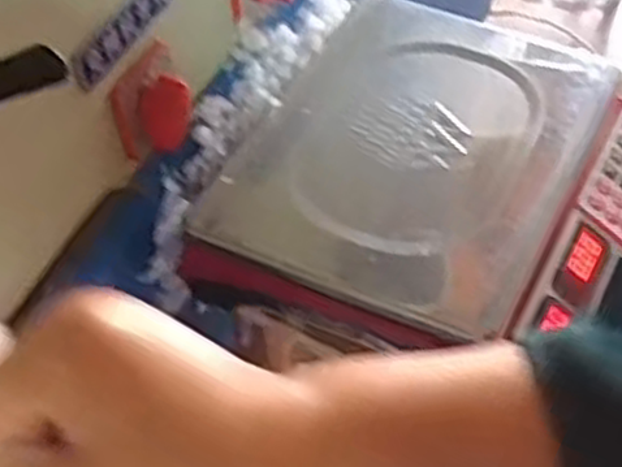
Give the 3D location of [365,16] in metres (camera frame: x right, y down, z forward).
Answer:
(0.046, -0.175, 0.762)

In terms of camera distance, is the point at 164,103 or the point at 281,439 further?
the point at 164,103

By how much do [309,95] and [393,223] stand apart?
5.24 inches

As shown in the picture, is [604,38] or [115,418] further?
[604,38]

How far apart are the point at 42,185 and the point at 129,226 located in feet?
0.20

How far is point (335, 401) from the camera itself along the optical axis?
281mm

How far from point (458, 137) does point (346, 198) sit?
0.343 ft

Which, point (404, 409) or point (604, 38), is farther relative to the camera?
point (604, 38)

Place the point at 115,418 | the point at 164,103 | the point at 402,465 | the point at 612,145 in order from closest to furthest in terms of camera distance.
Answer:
the point at 115,418 → the point at 402,465 → the point at 164,103 → the point at 612,145

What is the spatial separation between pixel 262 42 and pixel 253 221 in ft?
0.55

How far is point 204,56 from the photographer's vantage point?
68.5cm

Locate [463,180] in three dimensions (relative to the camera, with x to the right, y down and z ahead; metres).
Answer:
(0.108, -0.038, 0.640)

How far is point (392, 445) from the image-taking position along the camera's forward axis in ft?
0.92

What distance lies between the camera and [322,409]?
277 mm

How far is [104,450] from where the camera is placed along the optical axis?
0.833 feet

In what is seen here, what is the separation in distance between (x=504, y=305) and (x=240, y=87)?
0.26 meters

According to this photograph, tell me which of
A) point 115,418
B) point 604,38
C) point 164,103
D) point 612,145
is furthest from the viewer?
point 604,38

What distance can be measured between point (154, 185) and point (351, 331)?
0.17 m

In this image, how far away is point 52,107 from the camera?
618mm

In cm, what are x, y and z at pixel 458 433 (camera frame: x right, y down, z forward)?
(4.8, 6.5, 28.7)

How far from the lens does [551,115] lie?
67.5 centimetres

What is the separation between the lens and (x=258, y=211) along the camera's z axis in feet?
2.04

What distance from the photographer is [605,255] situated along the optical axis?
0.66 metres
